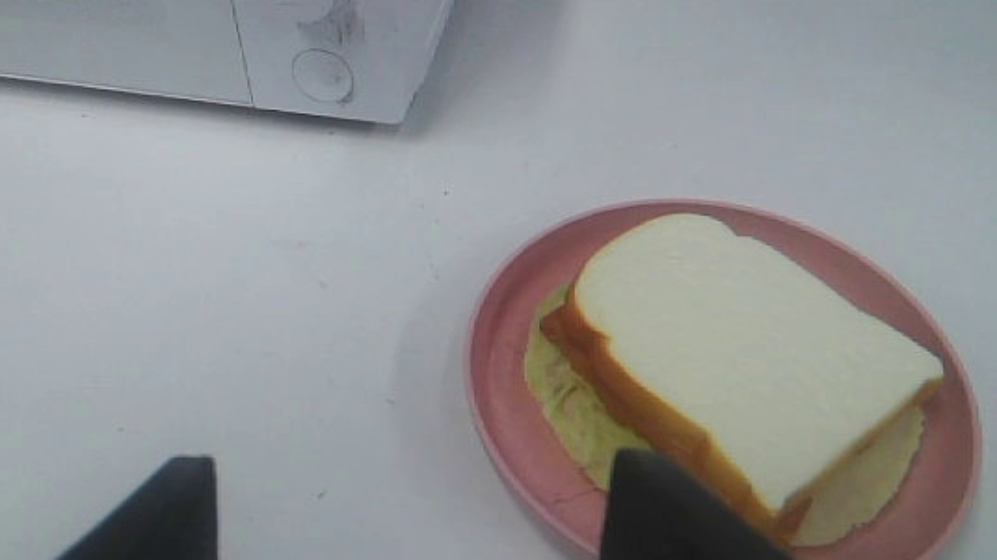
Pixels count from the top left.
Operator: Tell me the gap between the fingertips and the pink plate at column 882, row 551. Report lengths in millimetres. A rough figure will do. Return JSON.
Robot: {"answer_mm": 304}
Operator: How far do I shift left or right to line up with the round button at column 324, row 80? Report lengths in millimetres. A rough figure will do. Return JSON. Positive means right.
Robot: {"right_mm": -39}
Operator: fingertips to the round button at column 324, row 80, forward component along the gripper's axis only? Report lengths in millimetres. A rough figure will do. Return JSON.
Robot: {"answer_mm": 432}
